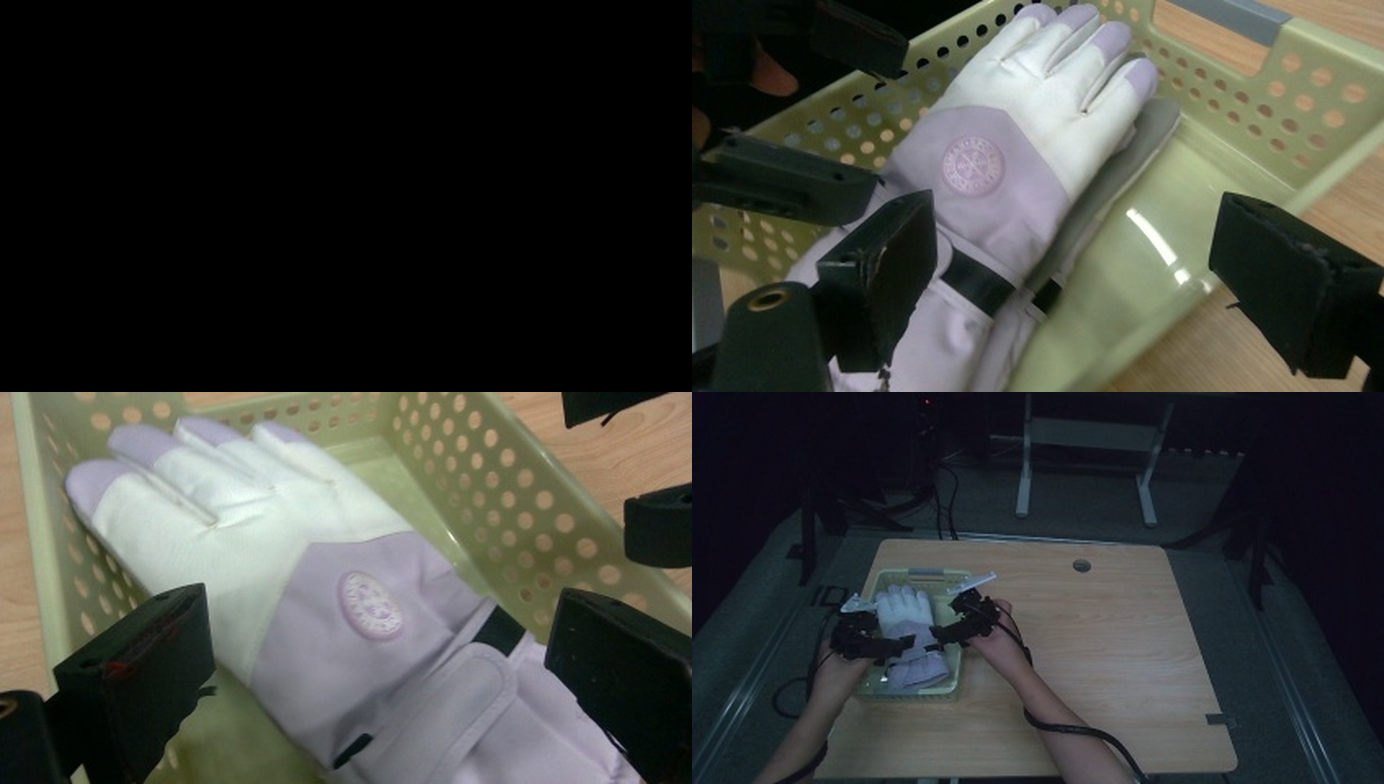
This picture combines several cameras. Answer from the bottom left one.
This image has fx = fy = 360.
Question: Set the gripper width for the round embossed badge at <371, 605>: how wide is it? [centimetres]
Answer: It measures about 2.8 cm.

